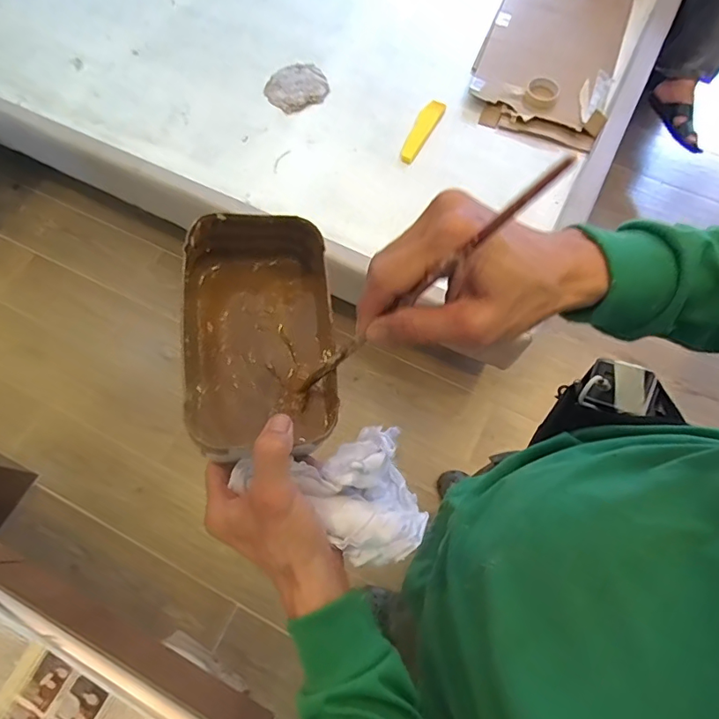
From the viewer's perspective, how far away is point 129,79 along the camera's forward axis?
1.48 meters

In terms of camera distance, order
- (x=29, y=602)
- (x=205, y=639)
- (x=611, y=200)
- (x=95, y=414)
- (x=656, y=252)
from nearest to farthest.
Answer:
(x=656, y=252)
(x=29, y=602)
(x=205, y=639)
(x=95, y=414)
(x=611, y=200)

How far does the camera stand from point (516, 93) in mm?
1382

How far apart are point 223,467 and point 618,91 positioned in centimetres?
159.9

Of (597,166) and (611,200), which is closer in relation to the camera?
(597,166)

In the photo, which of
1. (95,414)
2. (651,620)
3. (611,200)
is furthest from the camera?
(611,200)

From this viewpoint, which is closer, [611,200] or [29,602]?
[29,602]

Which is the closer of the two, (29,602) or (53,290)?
(29,602)

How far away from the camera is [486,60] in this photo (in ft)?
4.79

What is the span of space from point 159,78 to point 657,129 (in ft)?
5.54

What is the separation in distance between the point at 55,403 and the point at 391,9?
5.447 feet

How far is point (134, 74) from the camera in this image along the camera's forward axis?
1.49 metres

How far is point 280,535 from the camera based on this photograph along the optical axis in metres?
0.32

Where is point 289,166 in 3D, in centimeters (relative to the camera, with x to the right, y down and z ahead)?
(-18.9, -52.0, 133.1)

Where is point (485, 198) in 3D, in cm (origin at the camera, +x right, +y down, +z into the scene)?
(35.4, -45.0, 138.5)

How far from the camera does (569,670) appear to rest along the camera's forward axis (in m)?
0.26

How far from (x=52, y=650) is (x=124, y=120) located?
1353 mm

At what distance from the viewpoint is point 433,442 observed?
56.84 inches

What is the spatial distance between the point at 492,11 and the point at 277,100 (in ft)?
2.45

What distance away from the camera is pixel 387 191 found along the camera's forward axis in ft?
4.37

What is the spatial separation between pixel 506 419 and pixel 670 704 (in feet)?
4.13

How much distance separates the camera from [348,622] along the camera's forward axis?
317 mm

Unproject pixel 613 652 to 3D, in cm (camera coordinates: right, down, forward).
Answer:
(13.2, 15.2, 25.7)
